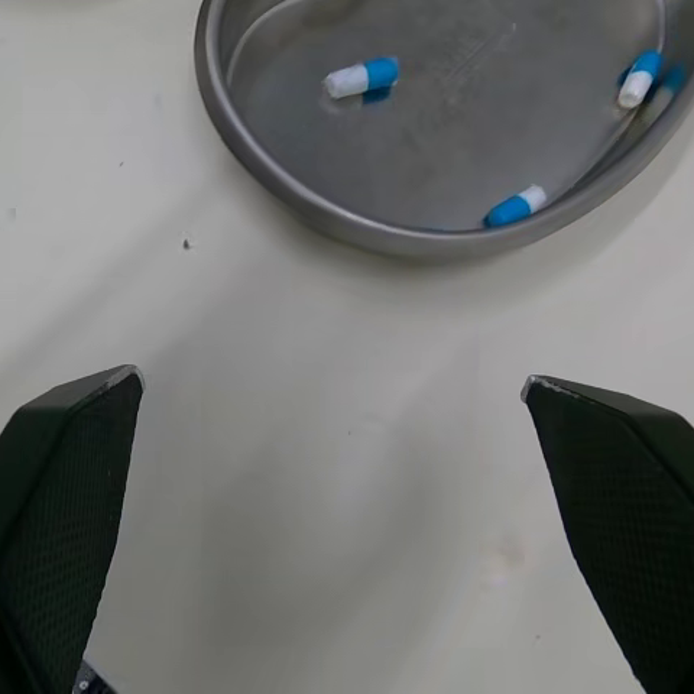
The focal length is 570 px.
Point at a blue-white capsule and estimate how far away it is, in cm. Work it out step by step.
Position in the image: (378, 73)
Opposite edges: (325, 87), (398, 69)
Apparent size = sqrt((398 - 325)^2 + (87 - 69)^2) = 75 px
True size ≈ 2.2 cm
Distance = focal length * true size / apparent size = 570 * 2.2 / 75 = 16.7 cm
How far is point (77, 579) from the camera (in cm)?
6.9
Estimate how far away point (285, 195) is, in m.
0.137
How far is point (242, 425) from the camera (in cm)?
14.5
